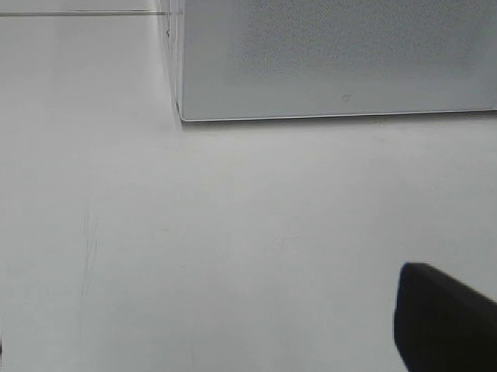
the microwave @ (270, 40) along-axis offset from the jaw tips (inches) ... 15
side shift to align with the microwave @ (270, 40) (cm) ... 7 right
